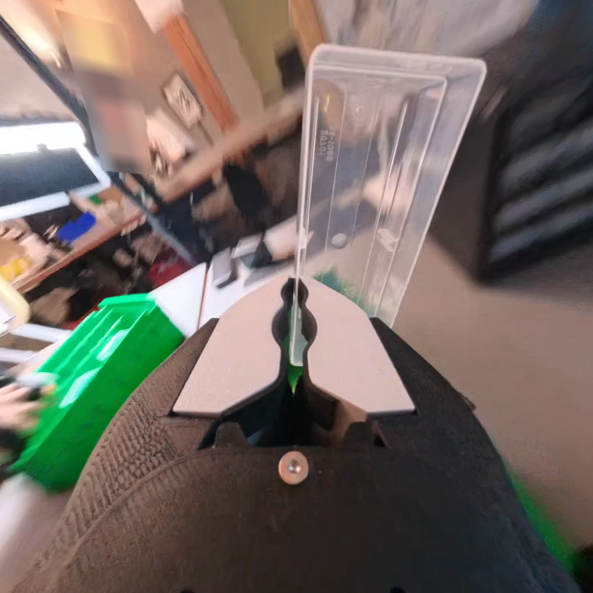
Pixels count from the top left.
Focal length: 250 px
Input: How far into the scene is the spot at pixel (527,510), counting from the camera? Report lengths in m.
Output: 0.20
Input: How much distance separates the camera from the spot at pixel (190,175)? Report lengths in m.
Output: 1.65
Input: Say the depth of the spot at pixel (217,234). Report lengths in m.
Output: 2.47
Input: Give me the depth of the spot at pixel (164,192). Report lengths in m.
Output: 1.64
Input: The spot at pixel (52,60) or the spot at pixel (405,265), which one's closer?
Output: spot at pixel (405,265)
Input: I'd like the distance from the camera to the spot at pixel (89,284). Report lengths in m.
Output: 2.14
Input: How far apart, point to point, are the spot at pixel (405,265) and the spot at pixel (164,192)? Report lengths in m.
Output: 1.88
